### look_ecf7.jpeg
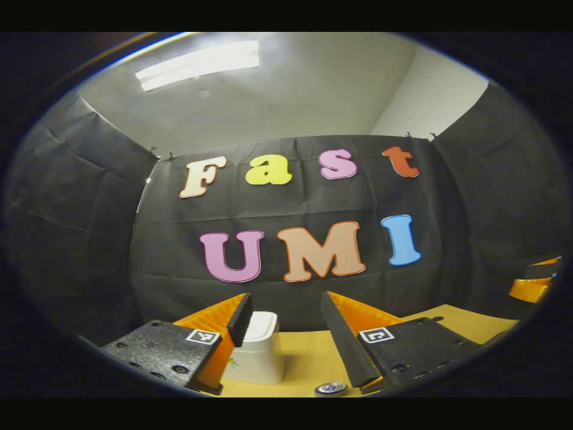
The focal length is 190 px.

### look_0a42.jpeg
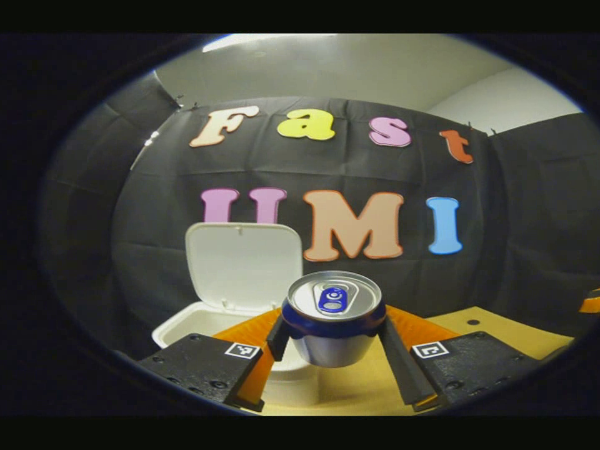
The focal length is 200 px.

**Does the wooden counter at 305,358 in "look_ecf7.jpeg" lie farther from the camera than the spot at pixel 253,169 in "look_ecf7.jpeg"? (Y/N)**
N

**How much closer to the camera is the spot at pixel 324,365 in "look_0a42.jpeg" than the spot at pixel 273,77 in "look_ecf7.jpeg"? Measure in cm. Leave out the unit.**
147.4

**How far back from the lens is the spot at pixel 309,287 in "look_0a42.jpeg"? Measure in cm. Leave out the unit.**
12.6

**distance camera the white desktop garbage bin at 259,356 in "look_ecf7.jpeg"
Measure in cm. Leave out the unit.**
25.1

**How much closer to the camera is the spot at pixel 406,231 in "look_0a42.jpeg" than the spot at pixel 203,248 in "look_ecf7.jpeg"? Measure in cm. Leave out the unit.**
19.6

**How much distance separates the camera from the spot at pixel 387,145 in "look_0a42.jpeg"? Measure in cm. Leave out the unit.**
67.4

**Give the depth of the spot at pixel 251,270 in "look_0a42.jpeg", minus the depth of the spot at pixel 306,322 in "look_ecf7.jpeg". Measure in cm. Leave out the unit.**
-39.0

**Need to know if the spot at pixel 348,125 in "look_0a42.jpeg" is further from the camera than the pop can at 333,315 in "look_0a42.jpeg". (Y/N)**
Y

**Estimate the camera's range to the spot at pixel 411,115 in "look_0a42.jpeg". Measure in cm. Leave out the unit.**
69.0

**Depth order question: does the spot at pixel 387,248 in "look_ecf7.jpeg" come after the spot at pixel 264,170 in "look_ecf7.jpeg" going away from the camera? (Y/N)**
N

